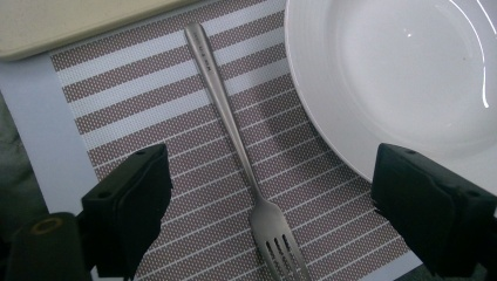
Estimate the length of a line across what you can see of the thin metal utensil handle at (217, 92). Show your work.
Actual size ~ 12.8 cm
Edges: (191, 23), (257, 200)
Size in the image = sqrt((257 - 191)**2 + (200 - 23)**2) = 189 px
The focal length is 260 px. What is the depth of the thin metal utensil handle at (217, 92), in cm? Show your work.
Distance from the camera = focal length * actual size / size in the image = 260 * 12.8 / 189 = 17.6 cm
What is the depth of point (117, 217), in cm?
6.4
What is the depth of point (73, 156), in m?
0.161
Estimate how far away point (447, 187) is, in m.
0.066
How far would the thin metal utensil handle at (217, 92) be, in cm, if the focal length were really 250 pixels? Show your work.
Distance from the camera = focal length * actual size / size in the image = 250 * 12.8 / 189 = 16.9 cm
